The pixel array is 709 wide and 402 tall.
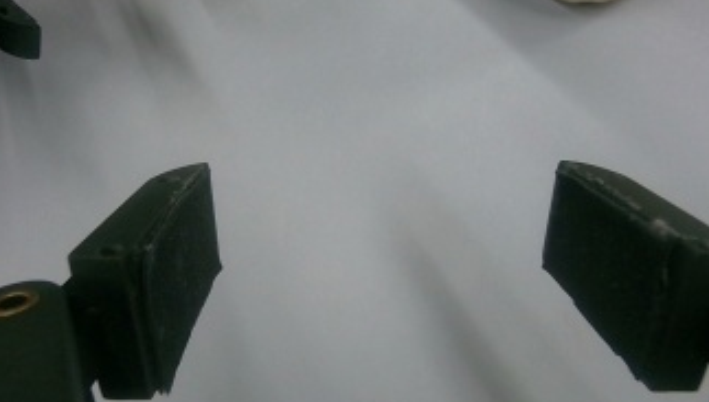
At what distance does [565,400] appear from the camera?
5.60 inches

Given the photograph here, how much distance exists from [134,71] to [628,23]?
244mm

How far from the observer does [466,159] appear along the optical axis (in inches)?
7.51

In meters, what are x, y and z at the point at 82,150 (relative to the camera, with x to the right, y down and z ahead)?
(-0.136, -0.025, 0.236)

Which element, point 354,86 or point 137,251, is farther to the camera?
point 354,86

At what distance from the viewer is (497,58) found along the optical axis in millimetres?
213

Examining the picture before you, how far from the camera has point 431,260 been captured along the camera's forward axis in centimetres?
17.3

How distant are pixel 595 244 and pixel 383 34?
0.17 meters

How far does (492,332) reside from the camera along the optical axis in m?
0.16

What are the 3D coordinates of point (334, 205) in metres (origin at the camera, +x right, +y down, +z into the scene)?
(-0.008, 0.002, 0.192)

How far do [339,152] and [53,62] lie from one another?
194 mm

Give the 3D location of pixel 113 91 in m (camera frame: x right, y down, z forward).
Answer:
(-0.130, -0.059, 0.254)

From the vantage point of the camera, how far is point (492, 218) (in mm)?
176

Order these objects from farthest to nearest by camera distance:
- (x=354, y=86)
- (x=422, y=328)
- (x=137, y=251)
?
(x=354, y=86)
(x=422, y=328)
(x=137, y=251)

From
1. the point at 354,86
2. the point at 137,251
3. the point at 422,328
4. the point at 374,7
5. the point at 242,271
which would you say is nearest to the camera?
the point at 137,251

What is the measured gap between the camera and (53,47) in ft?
0.93

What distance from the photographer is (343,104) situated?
0.712 feet

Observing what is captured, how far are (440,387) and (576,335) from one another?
46mm

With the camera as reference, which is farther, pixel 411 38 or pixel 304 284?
pixel 411 38

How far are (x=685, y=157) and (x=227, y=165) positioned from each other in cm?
18.1

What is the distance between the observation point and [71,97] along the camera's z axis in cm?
25.8

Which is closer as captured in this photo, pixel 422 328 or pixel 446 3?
pixel 422 328

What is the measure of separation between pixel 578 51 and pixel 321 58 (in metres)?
0.12
